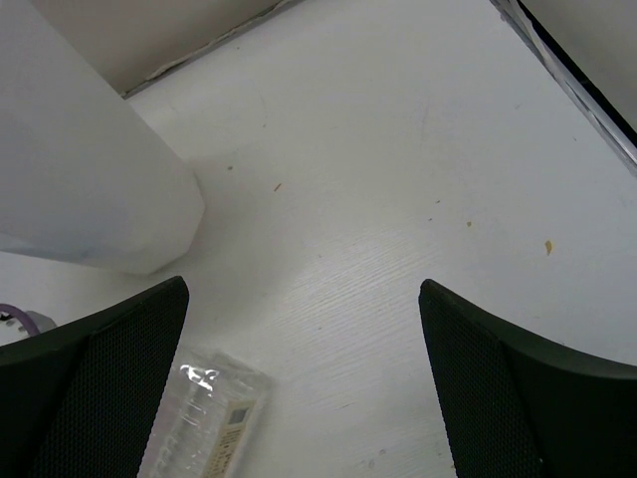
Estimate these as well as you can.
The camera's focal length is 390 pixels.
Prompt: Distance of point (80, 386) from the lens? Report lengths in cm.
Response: 8.4

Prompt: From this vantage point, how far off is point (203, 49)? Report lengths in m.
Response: 0.595

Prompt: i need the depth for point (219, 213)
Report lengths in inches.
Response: 19.5

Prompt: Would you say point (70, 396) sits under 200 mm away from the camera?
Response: yes

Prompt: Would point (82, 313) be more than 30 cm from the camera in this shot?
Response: yes

